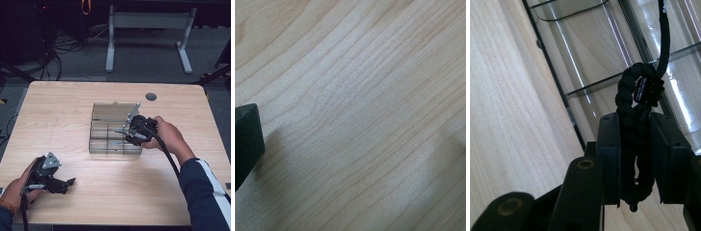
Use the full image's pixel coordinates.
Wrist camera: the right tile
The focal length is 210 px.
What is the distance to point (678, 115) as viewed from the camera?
159 millimetres

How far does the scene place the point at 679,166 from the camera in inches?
2.77

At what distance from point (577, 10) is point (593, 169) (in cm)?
13.6

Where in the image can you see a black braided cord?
(629, 96)

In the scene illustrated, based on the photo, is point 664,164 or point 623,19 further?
point 623,19

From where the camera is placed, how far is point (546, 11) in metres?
0.162

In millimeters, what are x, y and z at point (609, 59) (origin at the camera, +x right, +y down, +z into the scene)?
(19, -44, 161)

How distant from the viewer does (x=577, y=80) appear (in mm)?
162

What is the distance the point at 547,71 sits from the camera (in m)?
0.163

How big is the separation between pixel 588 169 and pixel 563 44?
12.0 centimetres

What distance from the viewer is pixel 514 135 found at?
16.3cm

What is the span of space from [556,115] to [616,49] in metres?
0.068

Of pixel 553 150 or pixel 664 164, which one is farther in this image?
pixel 553 150

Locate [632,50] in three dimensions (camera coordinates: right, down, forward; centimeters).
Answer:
(3.7, -5.1, 16.1)

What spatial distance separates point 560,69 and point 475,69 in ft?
0.198

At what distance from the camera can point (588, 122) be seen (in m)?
0.161

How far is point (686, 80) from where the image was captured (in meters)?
0.159
